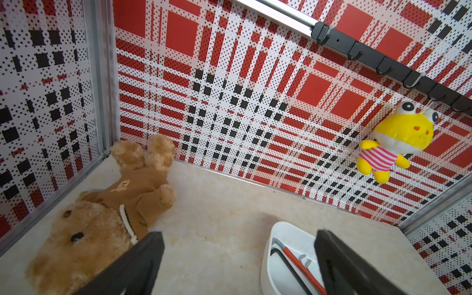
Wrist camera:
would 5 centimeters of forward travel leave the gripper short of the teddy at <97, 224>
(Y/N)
Y
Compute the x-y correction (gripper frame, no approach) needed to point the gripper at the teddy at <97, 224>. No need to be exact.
21 centimeters left and 13 centimeters down
